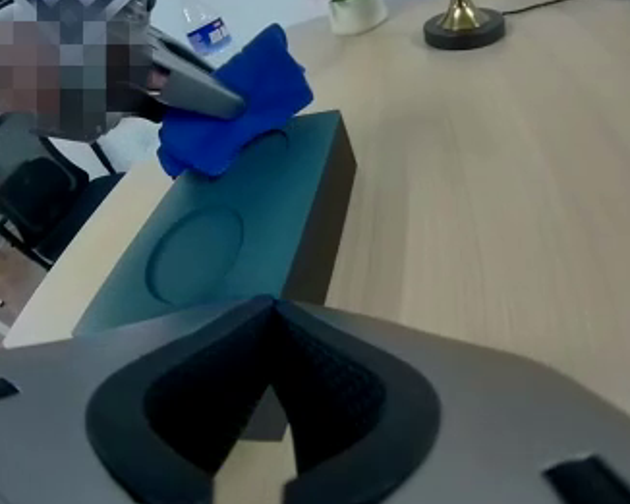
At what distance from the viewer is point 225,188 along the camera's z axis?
22.1cm

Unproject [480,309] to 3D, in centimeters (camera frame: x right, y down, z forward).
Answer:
(10.3, 4.0, 18.1)

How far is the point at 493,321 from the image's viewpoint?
174mm

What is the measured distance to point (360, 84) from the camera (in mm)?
373

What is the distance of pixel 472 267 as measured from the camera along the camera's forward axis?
0.196 metres

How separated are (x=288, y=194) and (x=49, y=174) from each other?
60.87 inches

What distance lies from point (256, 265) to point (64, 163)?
1.573 meters

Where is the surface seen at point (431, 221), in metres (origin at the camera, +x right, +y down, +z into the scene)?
(0.092, -0.021, 0.225)

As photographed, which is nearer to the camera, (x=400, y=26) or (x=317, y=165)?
(x=317, y=165)

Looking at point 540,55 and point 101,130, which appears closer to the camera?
point 101,130

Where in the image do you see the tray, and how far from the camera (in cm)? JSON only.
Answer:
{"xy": [229, 219], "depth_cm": 20.2}

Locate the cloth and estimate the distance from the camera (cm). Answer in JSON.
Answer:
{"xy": [273, 74], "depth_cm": 20.7}

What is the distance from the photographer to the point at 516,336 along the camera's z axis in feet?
0.539

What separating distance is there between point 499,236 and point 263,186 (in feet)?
0.574

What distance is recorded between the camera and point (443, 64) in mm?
333

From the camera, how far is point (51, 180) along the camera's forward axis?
1066 millimetres

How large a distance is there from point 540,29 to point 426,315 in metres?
0.458

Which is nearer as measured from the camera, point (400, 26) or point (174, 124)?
point (174, 124)

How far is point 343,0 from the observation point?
43.4 centimetres
